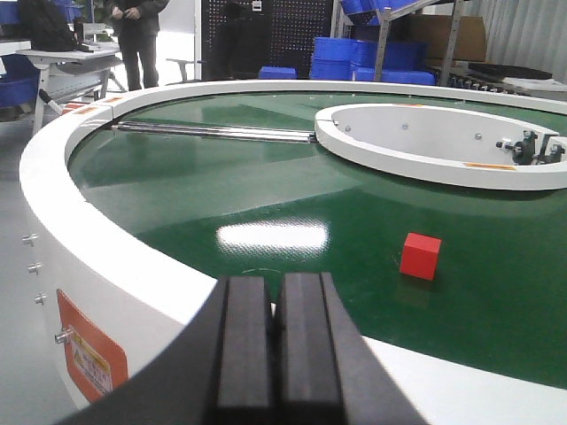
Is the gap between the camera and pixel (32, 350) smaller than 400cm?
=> Yes
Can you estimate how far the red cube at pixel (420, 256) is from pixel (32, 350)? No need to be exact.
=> 147cm
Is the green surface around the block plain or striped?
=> Plain
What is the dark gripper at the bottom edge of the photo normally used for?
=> It is used for grasping and picking up objects.
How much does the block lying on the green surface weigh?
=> Can't tell from the photo.
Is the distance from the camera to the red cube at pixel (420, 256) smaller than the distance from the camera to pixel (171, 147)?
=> Yes
